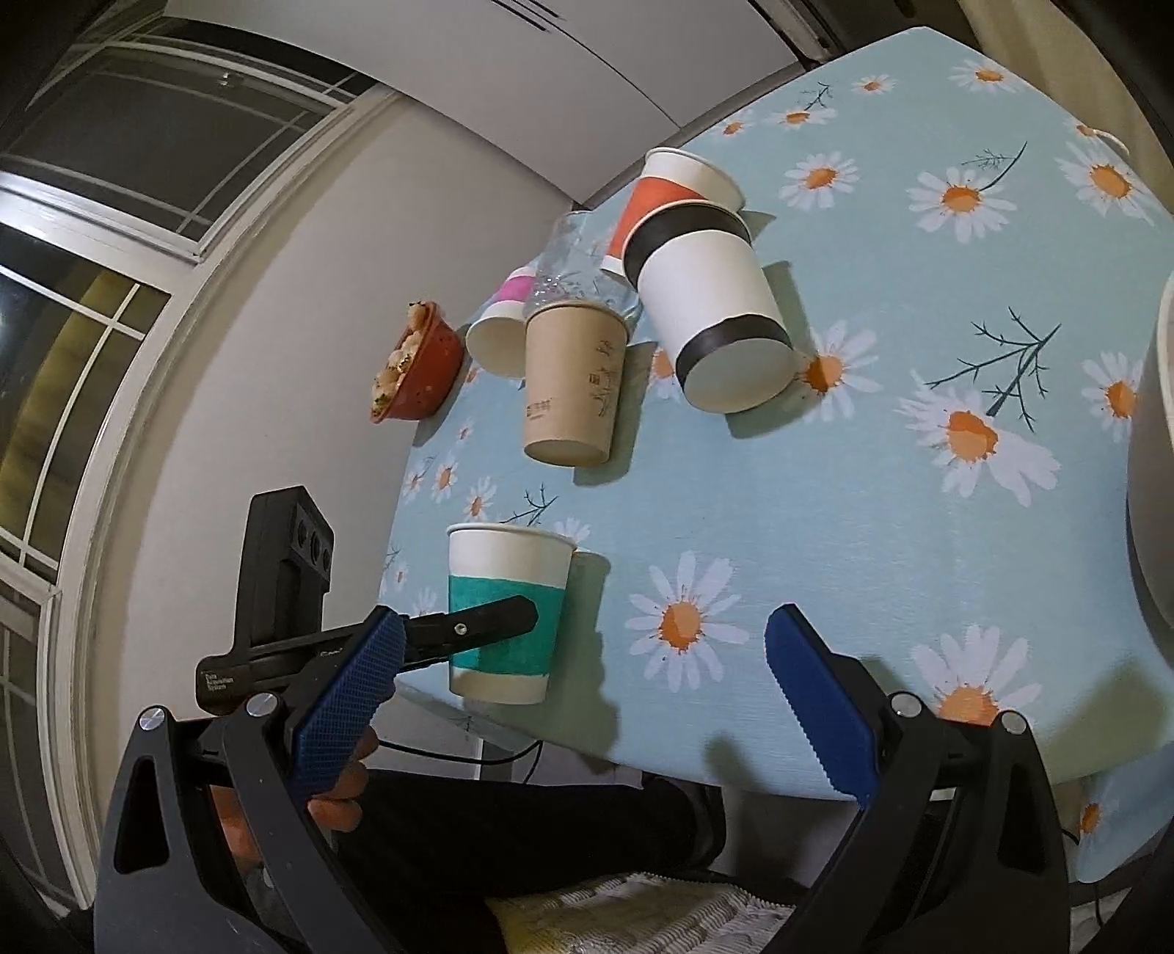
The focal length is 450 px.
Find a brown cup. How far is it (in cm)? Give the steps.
Position in the image: (577, 343)
Edge pixels: (525, 382), (619, 385)
Size in the image = sqrt((619 - 525)**2 + (385 - 382)**2) = 94 px
Real size ~ 5.5 cm
Depth = focal length * real size / size in the image = 450 * 5.5 / 94 = 26.3 cm
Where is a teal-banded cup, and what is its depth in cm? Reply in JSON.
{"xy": [495, 561], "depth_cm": 22.0}
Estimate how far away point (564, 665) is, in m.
0.244
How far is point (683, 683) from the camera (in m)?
0.183
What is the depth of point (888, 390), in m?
0.151
